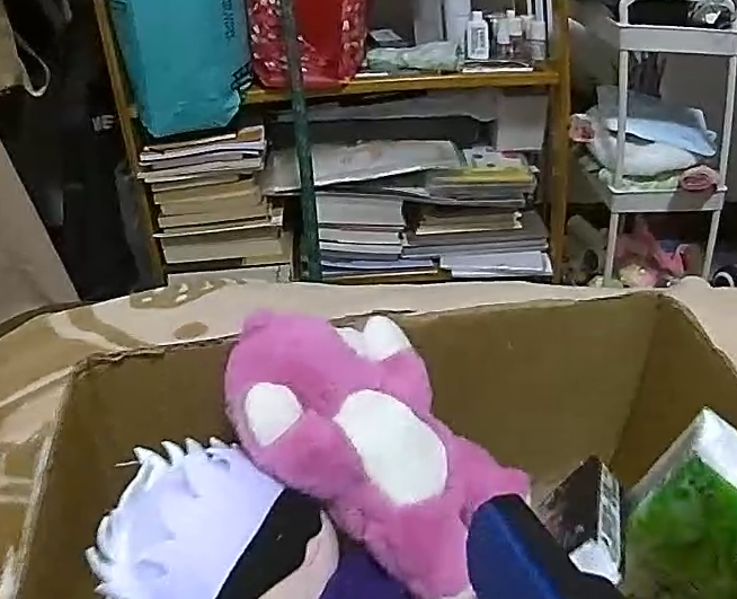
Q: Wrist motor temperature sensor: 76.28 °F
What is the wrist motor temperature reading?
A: 76.28 °F
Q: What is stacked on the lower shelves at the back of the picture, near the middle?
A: Books and papers
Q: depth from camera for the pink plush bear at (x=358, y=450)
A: 216 millimetres
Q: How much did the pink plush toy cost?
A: The photo can't show what the pink plush toy cost.
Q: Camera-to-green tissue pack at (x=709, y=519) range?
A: 183 millimetres
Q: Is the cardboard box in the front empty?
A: No, the cardboard box has several things in it.
